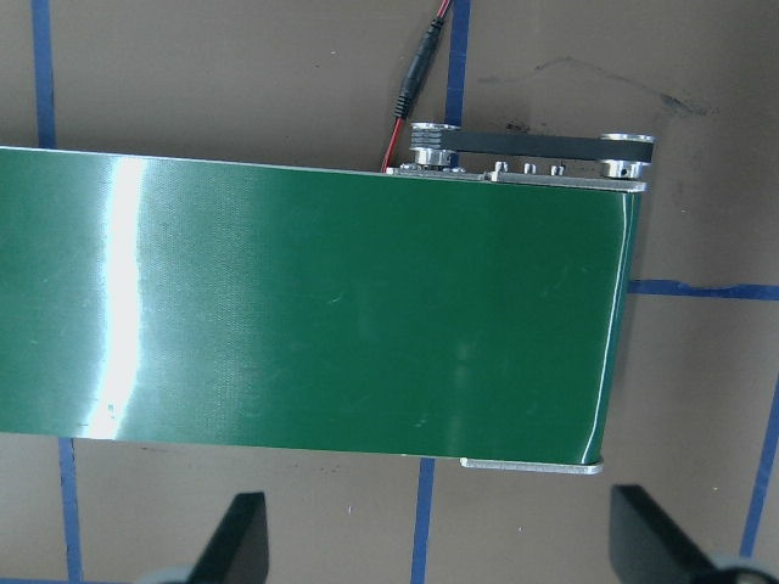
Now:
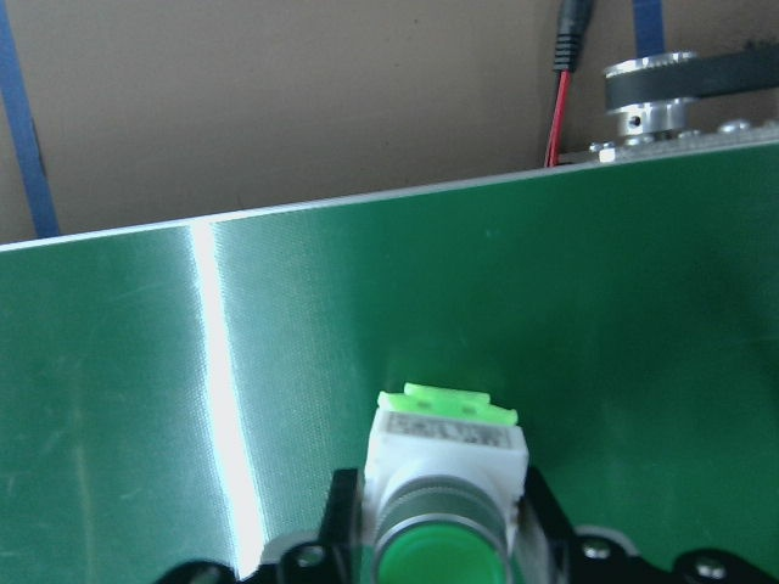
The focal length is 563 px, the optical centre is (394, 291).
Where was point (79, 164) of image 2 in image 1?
[78, 105]
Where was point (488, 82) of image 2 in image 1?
[355, 113]
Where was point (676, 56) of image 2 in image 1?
[447, 127]
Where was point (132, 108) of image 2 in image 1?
[122, 77]
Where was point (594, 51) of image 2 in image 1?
[420, 110]
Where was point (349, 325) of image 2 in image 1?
[236, 235]
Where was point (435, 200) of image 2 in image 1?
[295, 175]
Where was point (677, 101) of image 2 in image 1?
[444, 151]
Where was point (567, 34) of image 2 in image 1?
[404, 97]
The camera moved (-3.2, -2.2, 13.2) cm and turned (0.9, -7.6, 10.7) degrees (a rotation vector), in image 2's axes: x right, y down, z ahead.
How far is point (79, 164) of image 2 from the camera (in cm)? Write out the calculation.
Match in image 1: (78, 105)
Lens distortion: small
Corrected for the turn = (78, 105) rotated by (-0.9, 7.6, -10.7) degrees = (145, 177)
Disparity in x = 145 - 79 = 66 px
Pixels from centre = 145 - 394 = -249 px
Depth = (focal length * move right - pixels from centre * move ahead) / disparity = (563 * (-3.2) - (-249) * 13.2) / 66 = (-1801.6 - (-3286.8)) / 66 = 1485.2 / 66 = 22.5 cm
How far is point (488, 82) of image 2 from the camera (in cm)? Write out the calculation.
Match in image 1: (355, 113)
Lens distortion: small
Corrected for the turn = (355, 113) rotated by (-0.9, 7.6, -10.7) degrees = (398, 127)
Disparity in x = 398 - 488 = -90 px
Pixels from centre = 398 - 394 = 4 px
Depth = (focal length * move right - pixels from centre * move ahead) / disparity = (563 * (-3.2) - 4 * 13.2) / (-90) = (-1801.6 - 52.8) / (-90) = -1854.4 / (-90) = 20.6 cm
